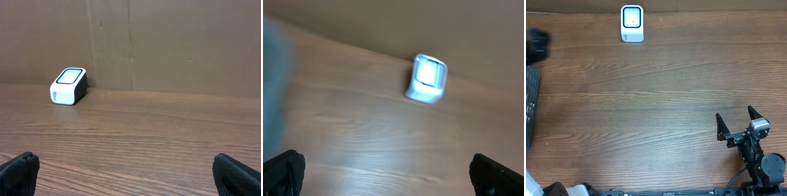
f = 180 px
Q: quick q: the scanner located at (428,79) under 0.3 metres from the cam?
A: No.
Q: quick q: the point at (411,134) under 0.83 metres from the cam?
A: Yes.
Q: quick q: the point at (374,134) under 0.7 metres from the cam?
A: Yes.
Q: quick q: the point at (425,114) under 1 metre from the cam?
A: Yes.
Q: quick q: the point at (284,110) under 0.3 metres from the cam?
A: No.
